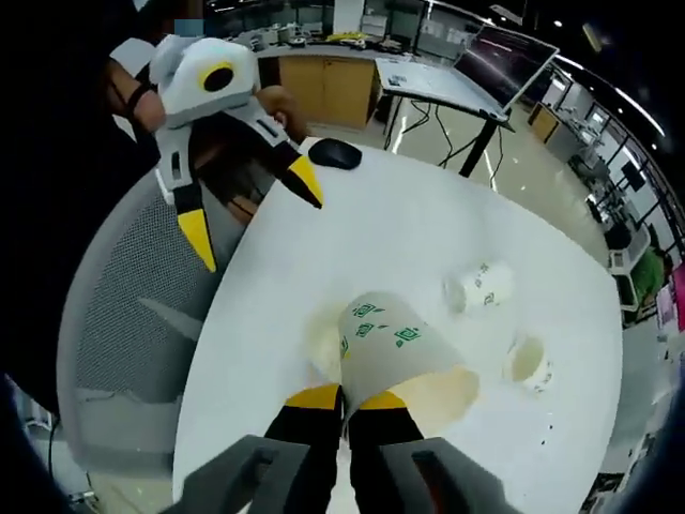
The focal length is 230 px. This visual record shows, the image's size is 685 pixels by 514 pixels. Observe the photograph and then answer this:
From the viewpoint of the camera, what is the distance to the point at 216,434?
197 mm

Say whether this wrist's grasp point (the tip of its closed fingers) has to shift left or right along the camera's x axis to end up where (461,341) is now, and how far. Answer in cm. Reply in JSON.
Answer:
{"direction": "right", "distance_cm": 15.0}

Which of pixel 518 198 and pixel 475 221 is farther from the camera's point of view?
pixel 518 198

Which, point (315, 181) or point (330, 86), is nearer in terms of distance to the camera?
point (315, 181)

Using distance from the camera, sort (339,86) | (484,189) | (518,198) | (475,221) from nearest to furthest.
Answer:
(475,221) < (484,189) < (339,86) < (518,198)

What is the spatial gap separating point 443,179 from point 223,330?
46.1 cm

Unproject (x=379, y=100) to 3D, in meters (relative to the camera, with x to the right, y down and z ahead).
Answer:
(0.321, -1.580, 1.579)

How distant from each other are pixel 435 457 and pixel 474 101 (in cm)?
54.0

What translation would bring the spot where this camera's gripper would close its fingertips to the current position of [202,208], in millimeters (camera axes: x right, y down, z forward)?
(-110, -101, 3)

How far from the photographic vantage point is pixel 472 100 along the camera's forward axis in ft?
0.990

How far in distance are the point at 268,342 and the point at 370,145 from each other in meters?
1.672

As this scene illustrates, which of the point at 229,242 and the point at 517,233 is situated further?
the point at 517,233

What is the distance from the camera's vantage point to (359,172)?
1.233 ft

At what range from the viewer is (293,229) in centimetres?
31.8

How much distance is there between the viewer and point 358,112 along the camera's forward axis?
56.37 inches

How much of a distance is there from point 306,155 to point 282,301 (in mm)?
286

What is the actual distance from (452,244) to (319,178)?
24.9 centimetres

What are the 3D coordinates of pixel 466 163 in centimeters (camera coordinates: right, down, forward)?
(38.6, -35.0, 57.4)

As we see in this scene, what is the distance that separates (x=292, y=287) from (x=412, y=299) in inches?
6.20

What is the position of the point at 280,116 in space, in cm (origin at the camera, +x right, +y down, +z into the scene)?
(-22.0, -55.0, 62.1)

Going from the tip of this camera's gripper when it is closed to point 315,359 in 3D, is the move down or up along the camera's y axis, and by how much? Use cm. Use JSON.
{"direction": "down", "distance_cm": 4.5}

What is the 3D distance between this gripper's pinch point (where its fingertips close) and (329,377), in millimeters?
136

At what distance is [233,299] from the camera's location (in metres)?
0.271

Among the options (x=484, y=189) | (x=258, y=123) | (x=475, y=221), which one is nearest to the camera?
(x=258, y=123)

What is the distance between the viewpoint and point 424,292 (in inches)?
11.52

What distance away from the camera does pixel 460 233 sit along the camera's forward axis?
13.32 inches

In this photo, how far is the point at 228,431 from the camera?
0.202m
